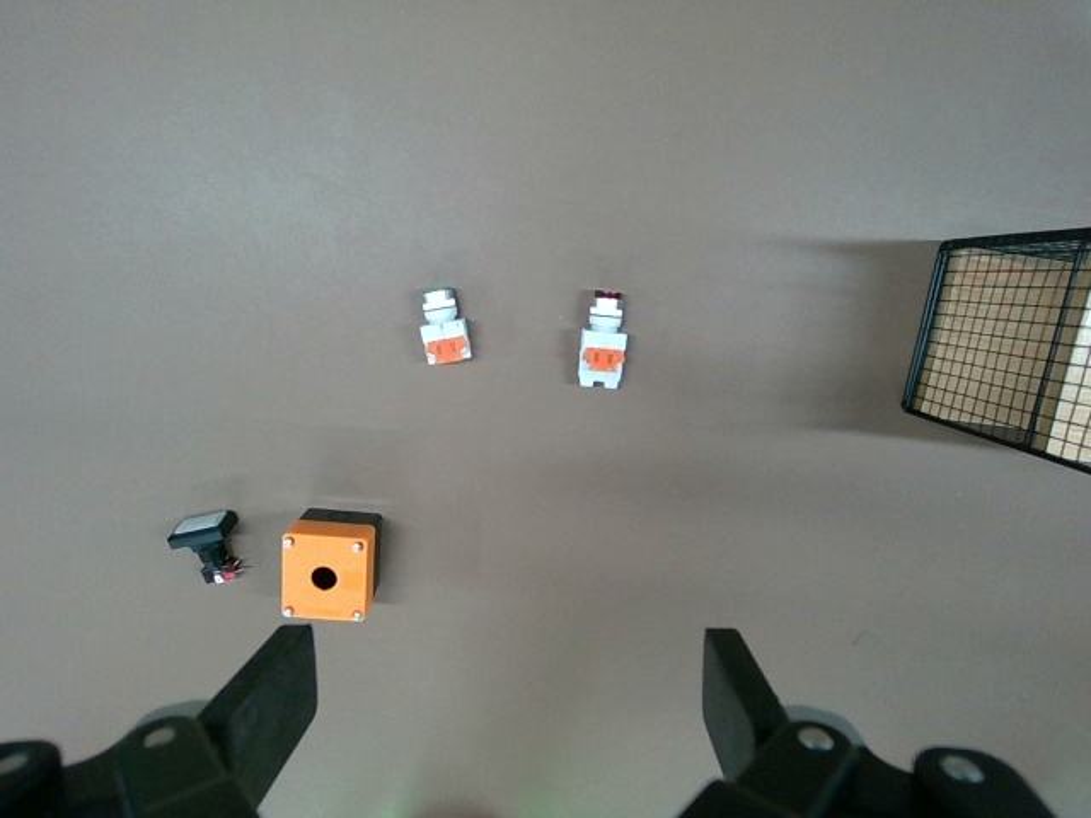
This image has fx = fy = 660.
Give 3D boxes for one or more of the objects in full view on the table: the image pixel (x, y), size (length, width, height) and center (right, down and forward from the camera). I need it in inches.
1. white and orange connector: [444, 334]; [2.4, 1.5, 1.1]; [-3.4, -2.8, 22.5] in
2. small black electronic part: [207, 534]; [2.6, 2.0, 1.3]; [-12.1, 5.0, 23.7] in

